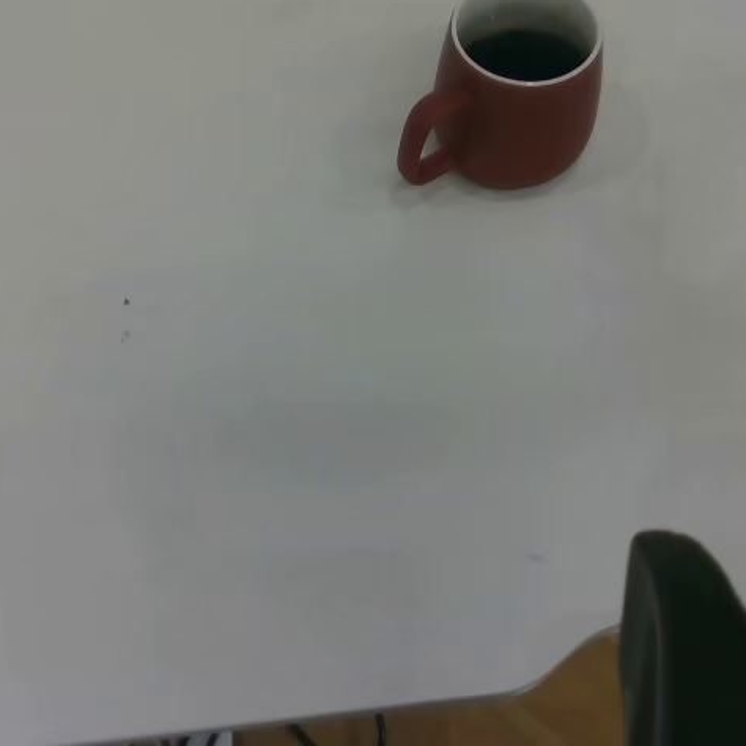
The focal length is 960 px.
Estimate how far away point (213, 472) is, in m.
0.490
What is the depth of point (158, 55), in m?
0.616
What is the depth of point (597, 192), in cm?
55.9
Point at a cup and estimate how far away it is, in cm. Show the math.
Location: (510, 132)
Edges: (436, 85), (598, 92)
Size in the image = √((598 − 436)² + (92 − 85)²) = 162 px
Physical size ≈ 8.6 cm
Distance from the camera = focal length × physical size ÷ size in the image = 960 × 8.6 ÷ 162 = 51.0 cm
